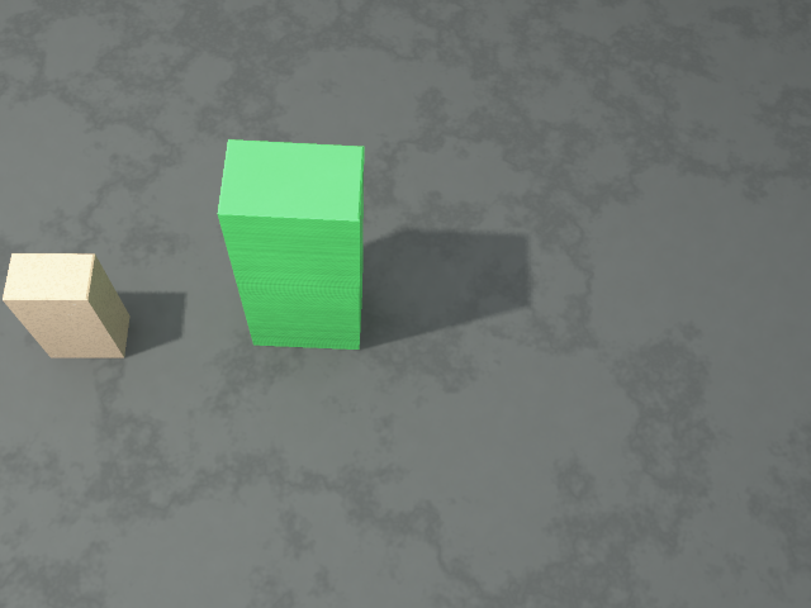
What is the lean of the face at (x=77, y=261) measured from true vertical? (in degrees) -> 89
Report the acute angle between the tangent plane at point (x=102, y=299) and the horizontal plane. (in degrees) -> 90
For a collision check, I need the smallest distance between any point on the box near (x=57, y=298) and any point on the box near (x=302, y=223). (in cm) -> 6.7
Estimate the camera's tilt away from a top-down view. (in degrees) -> 26
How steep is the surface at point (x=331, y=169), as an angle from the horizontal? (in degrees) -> 0
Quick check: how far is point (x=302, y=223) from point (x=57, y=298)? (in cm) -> 12.8
